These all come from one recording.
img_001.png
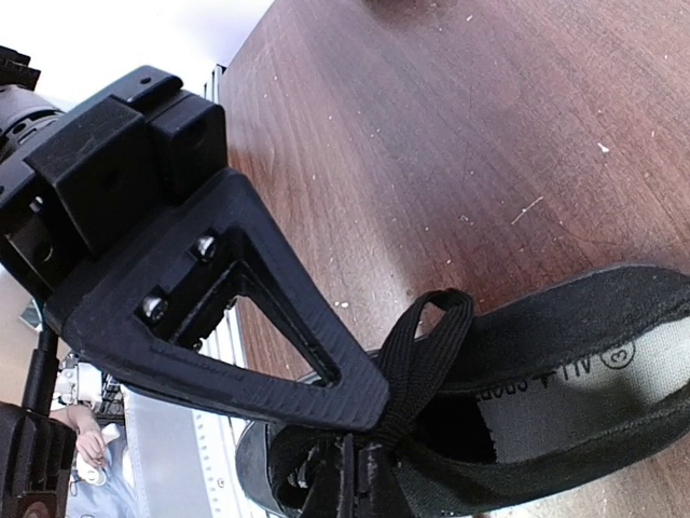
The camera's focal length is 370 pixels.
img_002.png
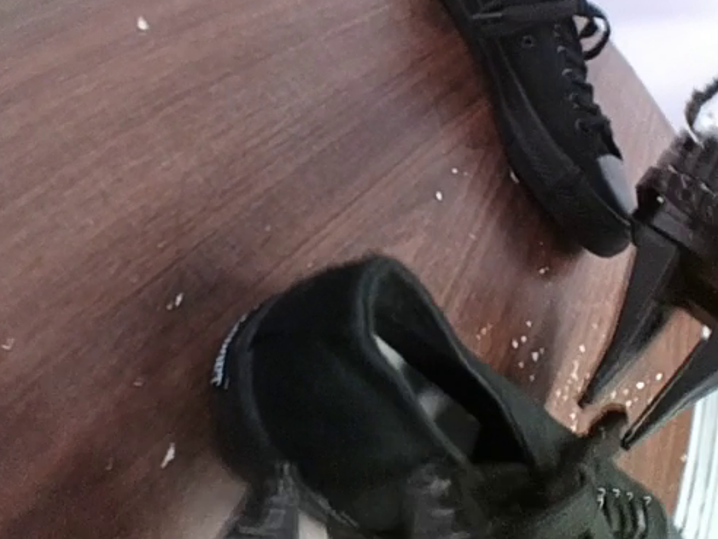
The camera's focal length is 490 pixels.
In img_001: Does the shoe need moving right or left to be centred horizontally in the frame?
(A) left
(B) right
A
